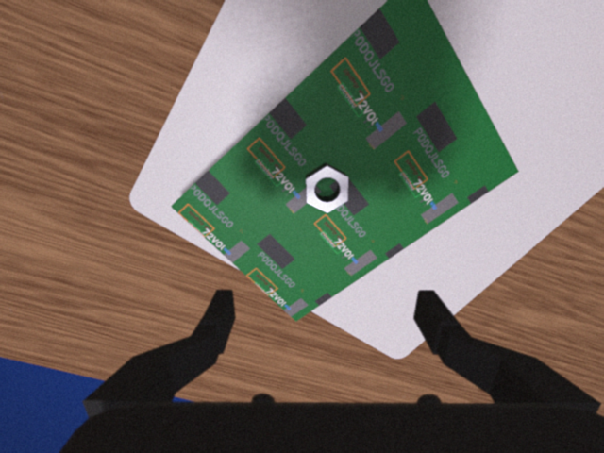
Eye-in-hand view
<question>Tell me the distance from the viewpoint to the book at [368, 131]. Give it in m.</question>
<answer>0.172</answer>
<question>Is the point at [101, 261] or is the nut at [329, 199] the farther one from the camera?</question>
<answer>point at [101, 261]</answer>
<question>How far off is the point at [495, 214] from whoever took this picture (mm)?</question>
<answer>215</answer>
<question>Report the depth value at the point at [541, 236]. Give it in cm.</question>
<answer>22.3</answer>
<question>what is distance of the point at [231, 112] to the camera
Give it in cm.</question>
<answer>18.5</answer>
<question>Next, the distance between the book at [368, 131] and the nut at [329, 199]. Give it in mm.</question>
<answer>48</answer>
